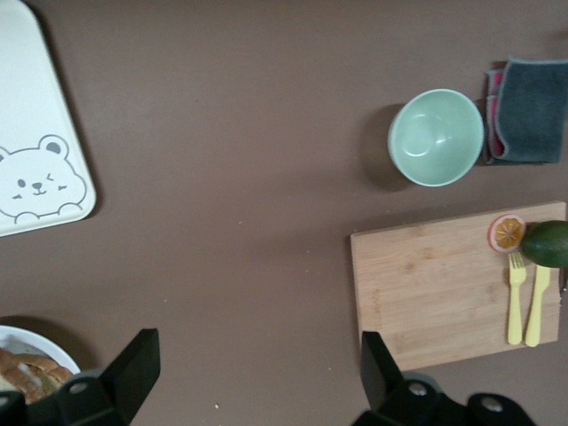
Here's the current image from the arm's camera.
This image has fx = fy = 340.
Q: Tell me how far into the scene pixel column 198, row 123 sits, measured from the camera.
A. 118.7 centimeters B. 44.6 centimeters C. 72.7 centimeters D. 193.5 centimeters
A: B. 44.6 centimeters
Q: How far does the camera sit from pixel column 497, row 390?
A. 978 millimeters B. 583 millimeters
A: B. 583 millimeters
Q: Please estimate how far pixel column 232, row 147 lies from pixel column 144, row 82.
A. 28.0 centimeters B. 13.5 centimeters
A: B. 13.5 centimeters
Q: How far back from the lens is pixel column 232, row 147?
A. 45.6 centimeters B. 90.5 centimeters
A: A. 45.6 centimeters
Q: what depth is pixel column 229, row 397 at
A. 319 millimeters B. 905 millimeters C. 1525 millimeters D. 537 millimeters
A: D. 537 millimeters
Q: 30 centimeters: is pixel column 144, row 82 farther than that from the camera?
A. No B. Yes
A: B. Yes
